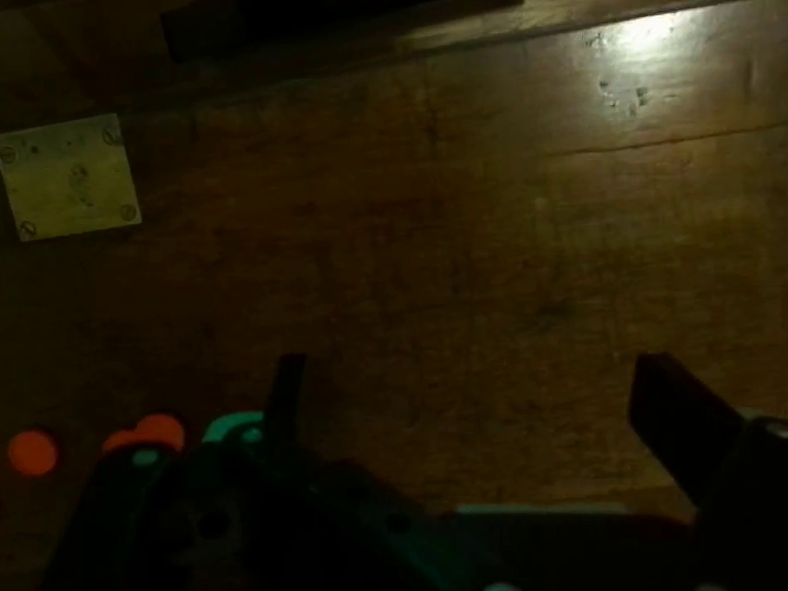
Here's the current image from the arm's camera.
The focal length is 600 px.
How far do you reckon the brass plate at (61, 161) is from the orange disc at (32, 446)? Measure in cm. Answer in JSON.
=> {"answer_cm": 19.1}
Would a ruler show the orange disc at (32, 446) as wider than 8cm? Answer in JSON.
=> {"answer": false}
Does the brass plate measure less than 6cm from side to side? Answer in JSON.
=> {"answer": false}
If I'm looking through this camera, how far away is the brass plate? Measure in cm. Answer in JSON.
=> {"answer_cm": 36.3}
